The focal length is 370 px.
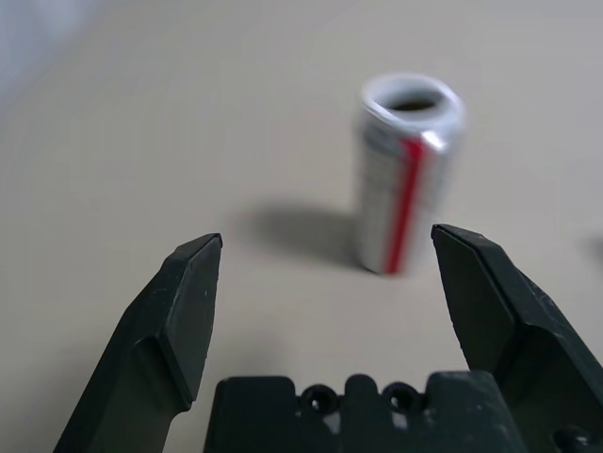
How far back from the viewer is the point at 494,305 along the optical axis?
86 mm

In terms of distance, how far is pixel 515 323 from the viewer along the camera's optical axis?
77mm

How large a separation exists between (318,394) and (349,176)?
0.245 m

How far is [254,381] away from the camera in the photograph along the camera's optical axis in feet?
0.216

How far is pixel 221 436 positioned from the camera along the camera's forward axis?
0.057 m

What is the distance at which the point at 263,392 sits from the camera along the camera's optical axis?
0.210 feet

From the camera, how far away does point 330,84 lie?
371 millimetres

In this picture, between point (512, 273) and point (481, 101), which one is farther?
point (481, 101)

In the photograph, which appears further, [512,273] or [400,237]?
[400,237]

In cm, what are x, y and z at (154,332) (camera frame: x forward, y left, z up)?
(7.6, 3.1, -2.1)

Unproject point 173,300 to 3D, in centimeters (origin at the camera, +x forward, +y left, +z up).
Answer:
(8.4, 2.9, -1.6)

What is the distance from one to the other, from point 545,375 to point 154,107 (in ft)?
1.254

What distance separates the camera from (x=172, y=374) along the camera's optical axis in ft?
0.269

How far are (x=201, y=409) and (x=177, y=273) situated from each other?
13.1cm

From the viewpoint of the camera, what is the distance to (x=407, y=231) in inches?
8.08
